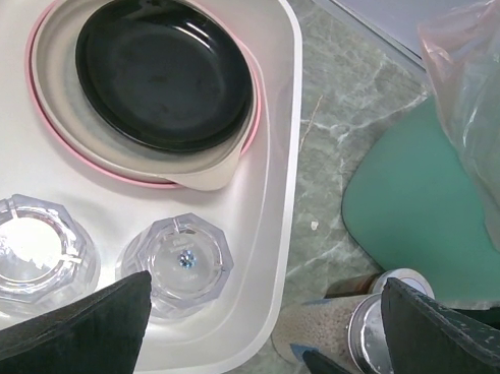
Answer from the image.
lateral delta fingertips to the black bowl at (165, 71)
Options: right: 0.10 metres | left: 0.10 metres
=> left: 0.10 metres
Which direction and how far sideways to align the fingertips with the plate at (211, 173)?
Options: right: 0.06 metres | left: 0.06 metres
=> left: 0.06 metres
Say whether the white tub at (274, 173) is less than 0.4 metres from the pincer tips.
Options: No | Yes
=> Yes
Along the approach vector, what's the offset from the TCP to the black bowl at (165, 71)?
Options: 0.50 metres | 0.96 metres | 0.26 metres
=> 0.26 metres
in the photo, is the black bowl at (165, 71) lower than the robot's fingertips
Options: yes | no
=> no
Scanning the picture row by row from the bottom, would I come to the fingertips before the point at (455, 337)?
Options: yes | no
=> no
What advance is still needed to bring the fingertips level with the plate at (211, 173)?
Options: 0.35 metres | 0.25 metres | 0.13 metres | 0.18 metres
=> 0.18 metres
